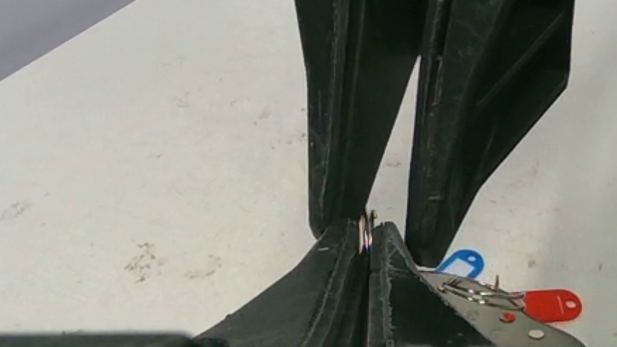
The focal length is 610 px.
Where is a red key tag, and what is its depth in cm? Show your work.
Position in the image: (551, 303)
Edges: (524, 306), (581, 306)
Span in the image = 581 − 524 = 57 px
Real span ≈ 3.3 cm
Distance from the camera = focal length × real span / span in the image = 610 × 3.3 / 57 = 35.3 cm
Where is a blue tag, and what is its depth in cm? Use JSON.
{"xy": [468, 257], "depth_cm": 40.1}
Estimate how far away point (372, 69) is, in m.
0.16
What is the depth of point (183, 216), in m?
0.46
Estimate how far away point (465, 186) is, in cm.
14.8
